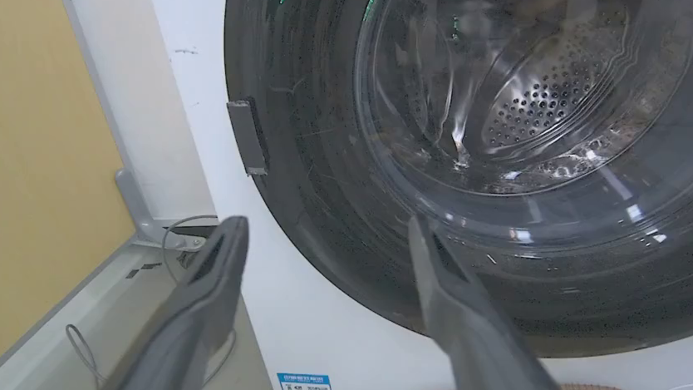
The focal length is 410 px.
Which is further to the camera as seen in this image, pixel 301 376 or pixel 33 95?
pixel 33 95

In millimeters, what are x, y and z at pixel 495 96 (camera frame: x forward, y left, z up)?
(360, -130, 86)

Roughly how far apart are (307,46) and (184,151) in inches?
30.86

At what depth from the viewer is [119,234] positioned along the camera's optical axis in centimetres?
98.6

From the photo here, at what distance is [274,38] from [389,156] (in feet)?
0.476

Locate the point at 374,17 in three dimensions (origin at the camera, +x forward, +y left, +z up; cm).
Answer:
(31.4, -2.1, 13.6)

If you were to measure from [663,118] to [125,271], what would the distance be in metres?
1.109

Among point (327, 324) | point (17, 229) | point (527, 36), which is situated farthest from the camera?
point (17, 229)

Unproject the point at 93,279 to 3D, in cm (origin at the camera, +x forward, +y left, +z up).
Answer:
(92.2, 58.9, -19.7)

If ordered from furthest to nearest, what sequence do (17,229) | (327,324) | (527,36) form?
(17,229) → (327,324) → (527,36)

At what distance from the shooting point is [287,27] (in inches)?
11.50

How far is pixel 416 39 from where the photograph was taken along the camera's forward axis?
334 millimetres

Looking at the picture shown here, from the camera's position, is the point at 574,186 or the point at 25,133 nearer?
the point at 574,186

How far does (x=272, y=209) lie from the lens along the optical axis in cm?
35.6

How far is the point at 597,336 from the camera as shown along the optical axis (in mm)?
365

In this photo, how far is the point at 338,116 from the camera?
342 mm

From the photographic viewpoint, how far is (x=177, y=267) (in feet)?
3.348

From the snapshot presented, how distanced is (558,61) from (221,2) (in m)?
0.274

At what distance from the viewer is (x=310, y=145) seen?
1.110 ft

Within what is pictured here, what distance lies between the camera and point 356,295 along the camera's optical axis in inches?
15.16

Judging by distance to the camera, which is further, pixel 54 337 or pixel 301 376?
pixel 54 337

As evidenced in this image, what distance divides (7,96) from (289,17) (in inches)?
28.44

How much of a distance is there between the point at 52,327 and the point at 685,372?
105.1cm
